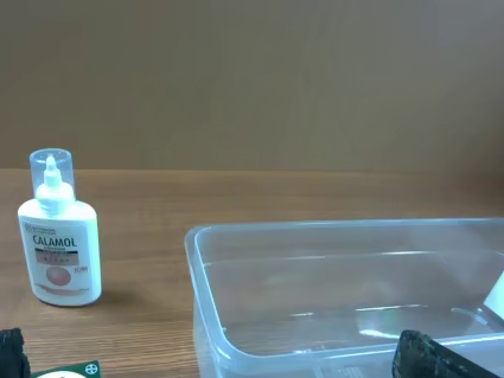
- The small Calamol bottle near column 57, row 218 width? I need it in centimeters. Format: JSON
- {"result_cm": 6.0}
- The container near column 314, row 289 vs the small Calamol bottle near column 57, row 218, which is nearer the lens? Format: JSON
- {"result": "small Calamol bottle"}
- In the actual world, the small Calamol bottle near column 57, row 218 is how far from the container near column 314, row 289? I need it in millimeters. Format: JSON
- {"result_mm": 228}
